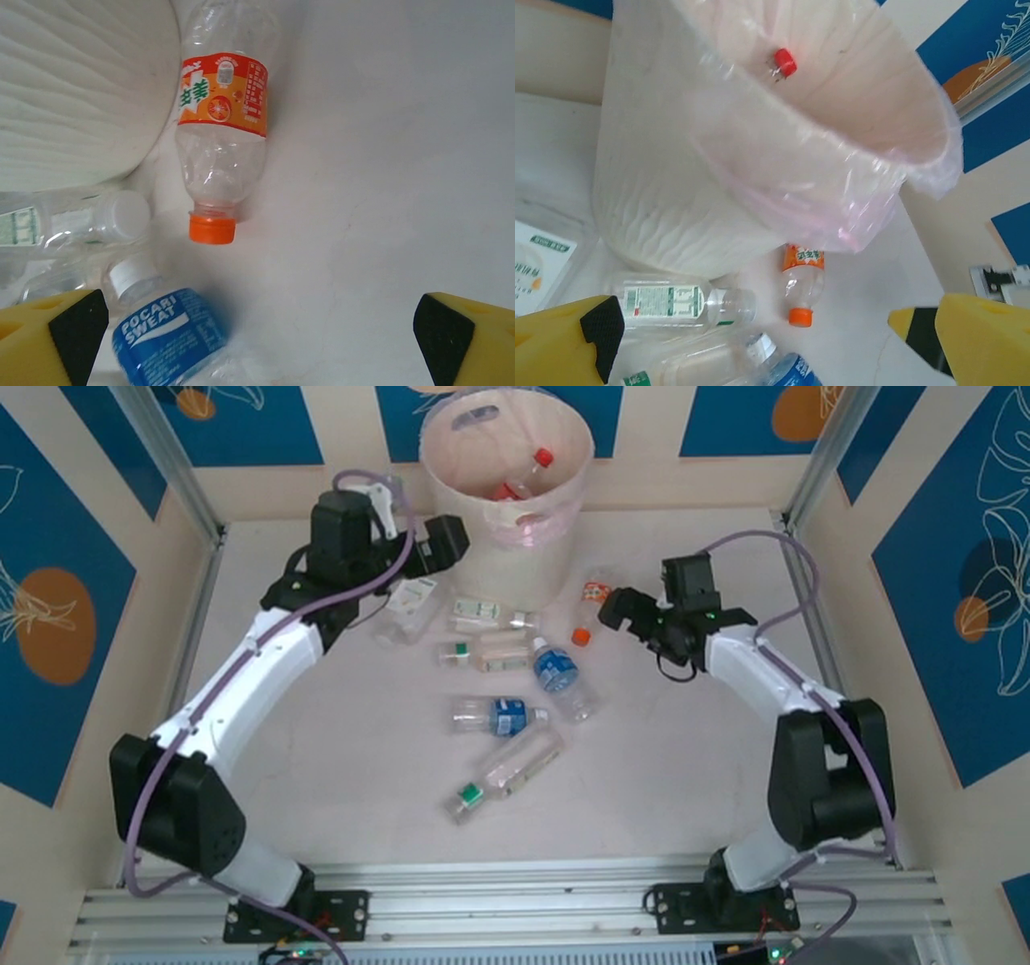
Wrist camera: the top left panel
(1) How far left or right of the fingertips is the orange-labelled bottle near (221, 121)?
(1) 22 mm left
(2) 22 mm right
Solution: (1) 22 mm left
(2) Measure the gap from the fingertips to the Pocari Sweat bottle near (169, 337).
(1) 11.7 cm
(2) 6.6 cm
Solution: (1) 11.7 cm
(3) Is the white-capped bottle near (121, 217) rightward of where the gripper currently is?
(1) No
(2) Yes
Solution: (1) No
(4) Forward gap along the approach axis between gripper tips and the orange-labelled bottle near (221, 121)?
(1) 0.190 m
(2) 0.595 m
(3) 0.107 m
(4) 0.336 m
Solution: (3) 0.107 m
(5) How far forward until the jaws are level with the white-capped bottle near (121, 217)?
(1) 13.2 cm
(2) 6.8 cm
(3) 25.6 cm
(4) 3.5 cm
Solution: (1) 13.2 cm
